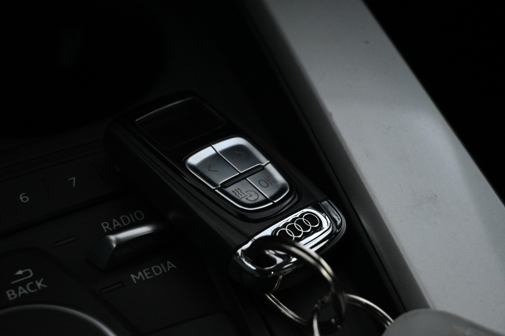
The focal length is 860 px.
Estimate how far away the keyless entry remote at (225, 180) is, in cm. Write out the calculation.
Edge pixels: (131, 110), (305, 274)
Actual size ~ 7.7 cm
Size in the image = sqrt((305 - 131)**2 + (274 - 110)**2) = 239 px
Distance from the camera = focal length * actual size / size in the image = 860 * 7.7 / 239 = 27.7 cm
